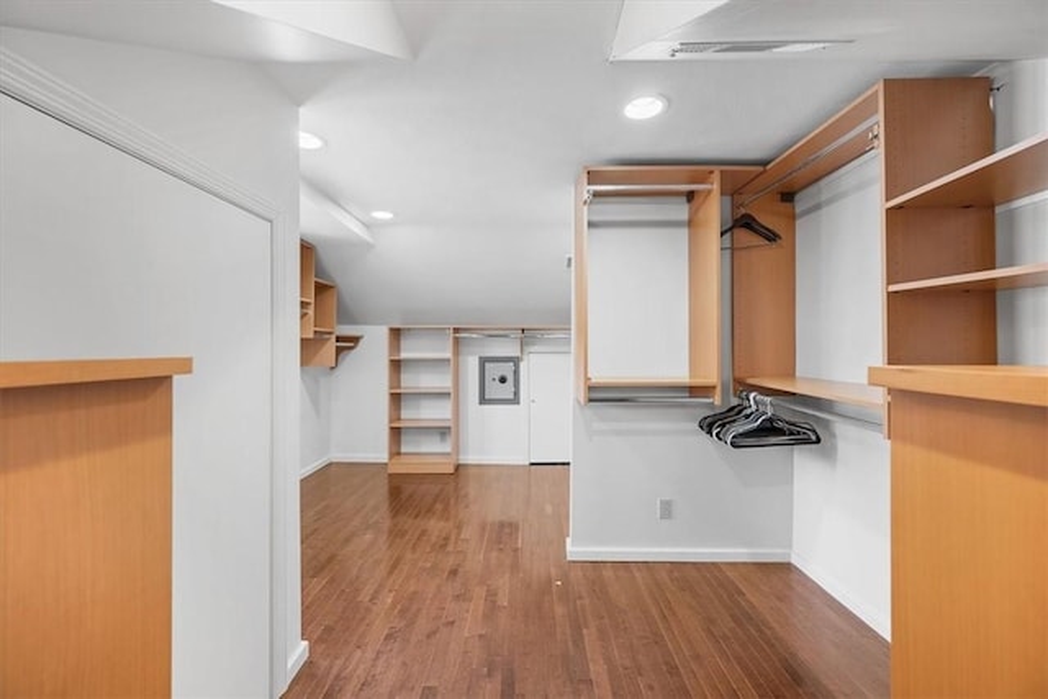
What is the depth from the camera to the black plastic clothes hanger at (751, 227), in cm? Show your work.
Edges: (721, 230), (781, 239)
Real span across the view ≈ 37.0 cm
Span in pixels = sqrt((781 - 721)^2 + (239 - 230)^2) = 61 px
Focal length ≈ 470 px
Depth = focal length * real span / span in pixels = 470 * 37.0 / 61 = 285.1 cm
